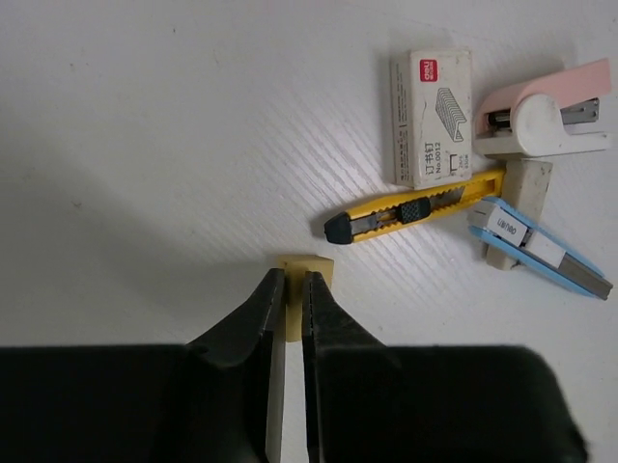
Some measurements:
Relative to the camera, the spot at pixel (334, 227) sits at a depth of 6.1 inches.
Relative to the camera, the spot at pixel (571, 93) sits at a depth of 6.4 inches.
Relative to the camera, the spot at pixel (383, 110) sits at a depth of 6.4 inches.
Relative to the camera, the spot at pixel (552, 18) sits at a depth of 7.1 inches.
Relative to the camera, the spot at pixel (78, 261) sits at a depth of 5.3 inches.
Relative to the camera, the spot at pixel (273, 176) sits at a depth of 6.0 inches.
